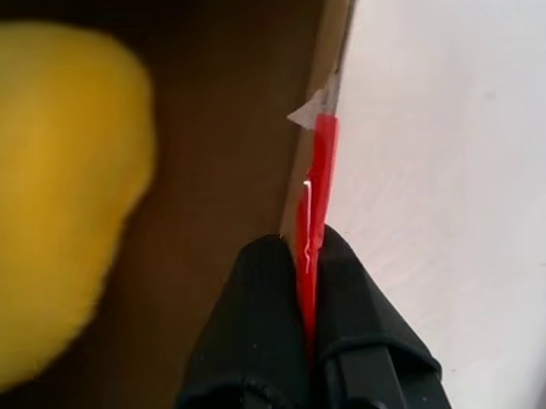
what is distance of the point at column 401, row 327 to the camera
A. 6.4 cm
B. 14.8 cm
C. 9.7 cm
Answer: A. 6.4 cm
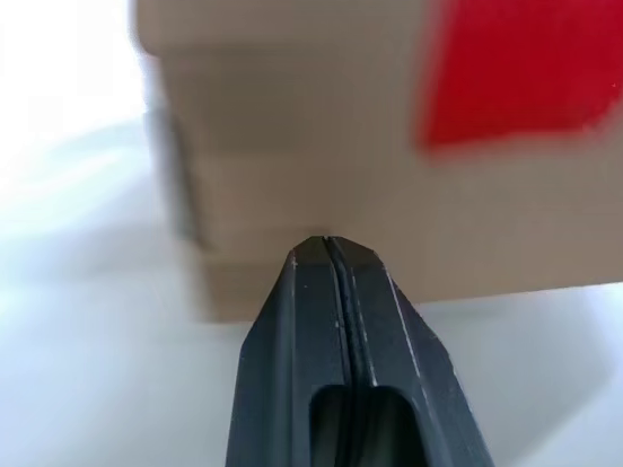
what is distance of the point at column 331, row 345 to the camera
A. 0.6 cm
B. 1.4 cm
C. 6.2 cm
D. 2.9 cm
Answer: C. 6.2 cm
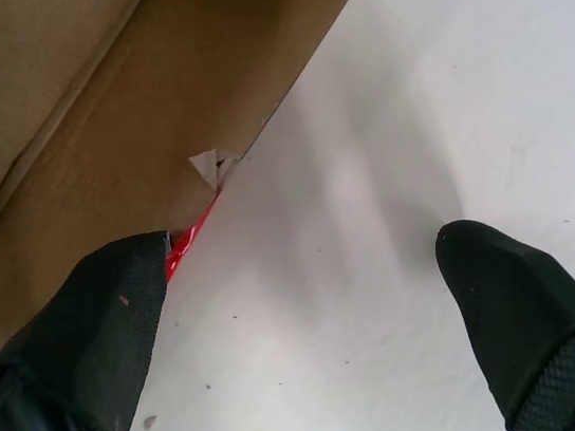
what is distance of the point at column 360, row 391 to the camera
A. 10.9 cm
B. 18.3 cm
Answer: A. 10.9 cm
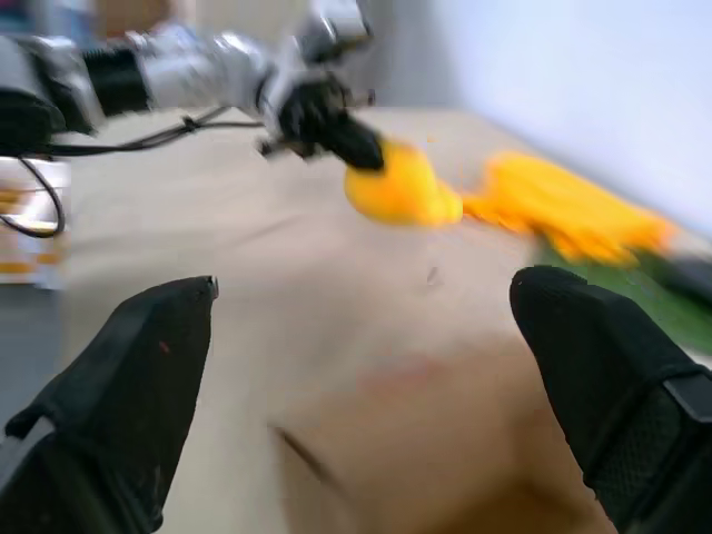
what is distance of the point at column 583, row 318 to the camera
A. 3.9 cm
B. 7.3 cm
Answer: B. 7.3 cm
